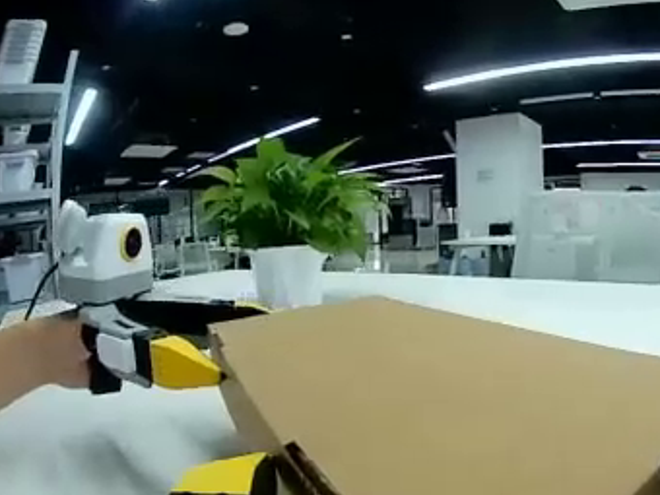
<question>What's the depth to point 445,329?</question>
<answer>0.212 meters</answer>
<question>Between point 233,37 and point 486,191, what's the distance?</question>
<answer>3.358 meters</answer>
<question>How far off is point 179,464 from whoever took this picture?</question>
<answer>0.265 meters</answer>
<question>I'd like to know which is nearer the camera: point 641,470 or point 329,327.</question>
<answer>point 641,470</answer>
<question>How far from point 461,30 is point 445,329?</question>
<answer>3.356 meters</answer>
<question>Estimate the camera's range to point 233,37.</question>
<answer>3.143 meters</answer>
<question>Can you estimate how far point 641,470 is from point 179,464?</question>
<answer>0.298 meters</answer>
